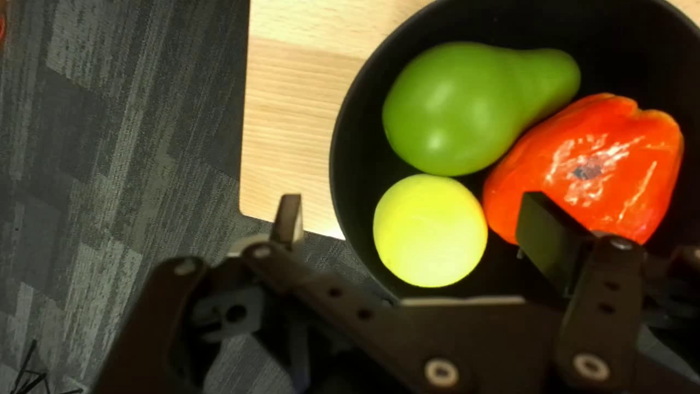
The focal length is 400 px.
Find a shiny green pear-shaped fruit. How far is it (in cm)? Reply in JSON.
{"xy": [474, 89], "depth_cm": 17.2}
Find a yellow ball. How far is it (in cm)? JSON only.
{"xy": [431, 230], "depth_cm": 18.8}
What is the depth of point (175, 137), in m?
1.165
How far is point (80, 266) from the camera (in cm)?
143.1
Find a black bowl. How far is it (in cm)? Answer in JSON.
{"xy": [630, 39], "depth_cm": 17.0}
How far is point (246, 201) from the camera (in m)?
0.300
